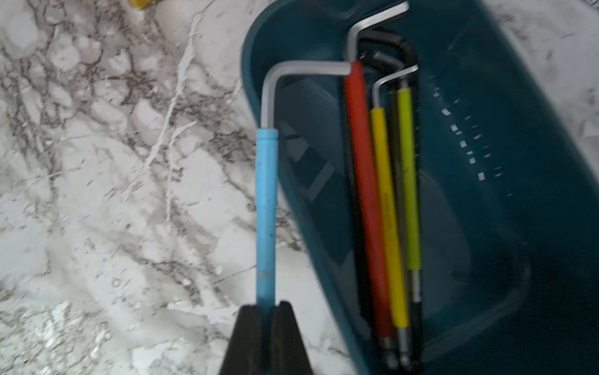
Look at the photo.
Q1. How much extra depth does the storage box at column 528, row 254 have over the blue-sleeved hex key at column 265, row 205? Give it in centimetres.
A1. about 15.2 cm

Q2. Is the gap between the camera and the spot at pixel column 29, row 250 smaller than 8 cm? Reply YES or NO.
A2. NO

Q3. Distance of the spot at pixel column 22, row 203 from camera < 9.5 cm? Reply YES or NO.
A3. NO

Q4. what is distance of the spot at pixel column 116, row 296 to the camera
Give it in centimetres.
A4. about 21.1 cm

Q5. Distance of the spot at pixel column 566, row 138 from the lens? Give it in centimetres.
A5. about 19.6 cm

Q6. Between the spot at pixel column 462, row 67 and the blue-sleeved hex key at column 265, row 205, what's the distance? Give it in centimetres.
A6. about 21.5 cm

